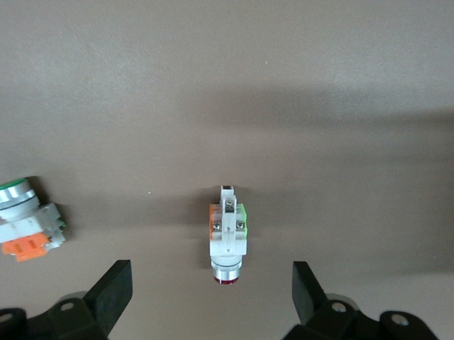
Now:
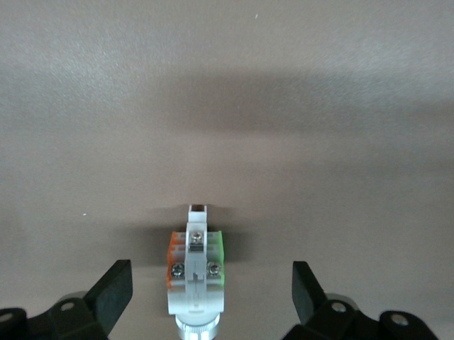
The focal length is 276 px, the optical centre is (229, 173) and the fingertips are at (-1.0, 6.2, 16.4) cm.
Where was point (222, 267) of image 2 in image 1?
[245, 224]
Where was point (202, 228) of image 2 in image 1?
[232, 198]
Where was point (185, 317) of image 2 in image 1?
[219, 260]
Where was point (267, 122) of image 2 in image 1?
[276, 123]
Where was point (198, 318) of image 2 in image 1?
[228, 260]
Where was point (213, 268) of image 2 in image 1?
[240, 224]
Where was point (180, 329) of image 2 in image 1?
[214, 269]
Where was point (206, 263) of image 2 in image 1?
[235, 221]
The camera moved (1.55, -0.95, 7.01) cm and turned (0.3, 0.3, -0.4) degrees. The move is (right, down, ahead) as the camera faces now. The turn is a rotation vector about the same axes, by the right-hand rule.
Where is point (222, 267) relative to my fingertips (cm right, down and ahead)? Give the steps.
Same point in image 1: (245, 224)
Lens distortion: small
Corrected for the turn = (245, 224) rotated by (-0.3, -0.3, 0.4) degrees = (243, 226)
Disparity in y = 226 - 267 = -41 px
Pixels from centre = 226 - 173 = 53 px
Depth = (focal length * move down - pixels from centre * move ahead) / disparity = (276 * (-0.95) - 53 * 7.01) / (-41) = (-262.2 - 371.53) / (-41) = -633.73 / (-41) = 15.5 cm
Right of the camera = (x - centre x) * depth / focal length = (222 - 229) * 15.5 / 276 = -0.4 cm
Down from the camera = (y - centre y) * depth / focal length = (267 - 173) * 15.5 / 276 = 5.3 cm
Offset = (right, down, depth) - fingertips = (-0.4, 5.3, 15.5) - (-1.0, 6.2, 16.4) = (0.6, -0.9, -0.9) cm
If I closed now, would that point be between the fingertips? yes
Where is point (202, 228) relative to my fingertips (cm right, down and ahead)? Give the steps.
Same point in image 1: (232, 198)
Lens distortion: small
Corrected for the turn = (232, 198) rotated by (-0.3, -0.3, 0.4) degrees = (230, 199)
Disparity in y = 199 - 228 = -29 px
Pixels from centre = 199 - 173 = 26 px
Depth = (focal length * move down - pixels from centre * move ahead) / disparity = (276 * (-0.95) - 26 * 7.01) / (-29) = (-262.2 - 182.26) / (-29) = -444.46 / (-29) = 15.3 cm
Right of the camera = (x - centre x) * depth / focal length = (202 - 229) * 15.3 / 276 = -1.5 cm
Down from the camera = (y - centre y) * depth / focal length = (228 - 173) * 15.3 / 276 = 3.0 cm
Offset = (right, down, depth) - fingertips = (-1.5, 3.0, 15.3) - (-1.0, 6.2, 16.4) = (-0.5, -3.2, -1.1) cm
If I closed now, would that point be between the fingertips? no
